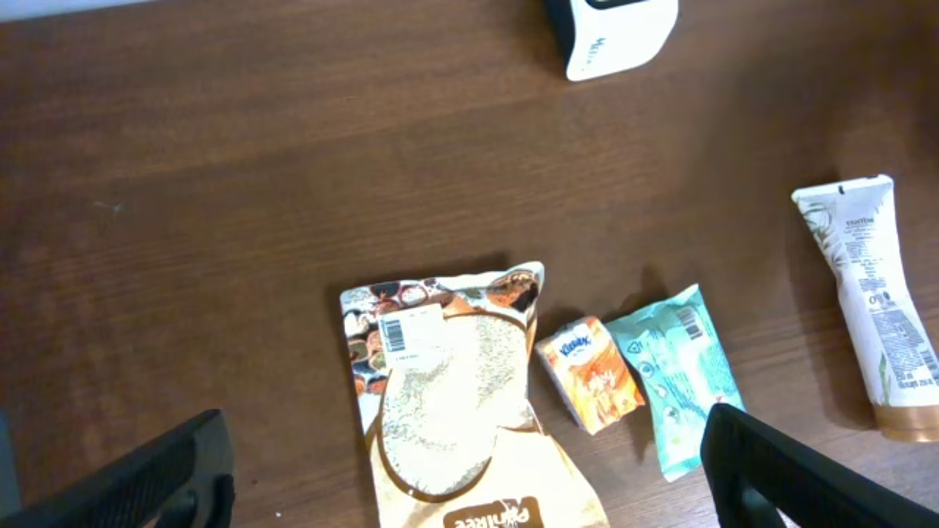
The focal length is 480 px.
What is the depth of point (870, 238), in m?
0.39
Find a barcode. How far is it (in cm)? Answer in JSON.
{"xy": [685, 314], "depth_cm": 36.2}
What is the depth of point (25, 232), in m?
0.35
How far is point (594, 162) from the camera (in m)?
0.41
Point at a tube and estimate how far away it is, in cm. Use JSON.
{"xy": [845, 207], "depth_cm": 39.8}
